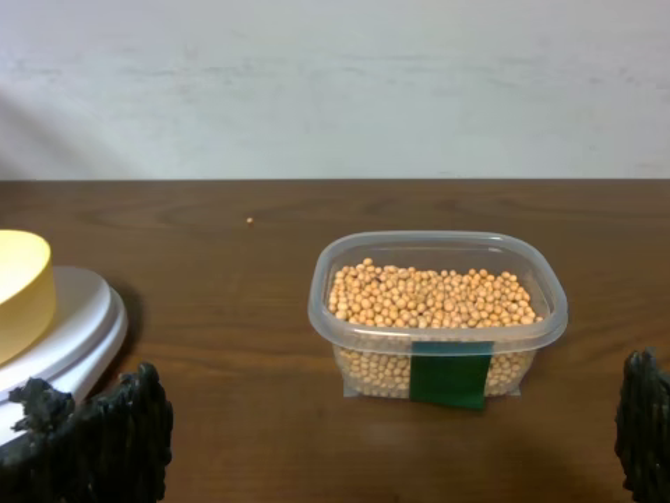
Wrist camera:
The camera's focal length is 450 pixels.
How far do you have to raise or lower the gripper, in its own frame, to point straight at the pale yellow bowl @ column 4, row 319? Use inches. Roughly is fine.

3 in down

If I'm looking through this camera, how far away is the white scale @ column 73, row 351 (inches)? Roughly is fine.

11 in

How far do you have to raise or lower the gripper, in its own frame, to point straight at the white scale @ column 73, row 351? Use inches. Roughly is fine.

4 in down

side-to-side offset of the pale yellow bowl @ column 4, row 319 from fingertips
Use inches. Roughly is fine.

9 in left

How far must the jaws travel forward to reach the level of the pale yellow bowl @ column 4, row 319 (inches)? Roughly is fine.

6 in

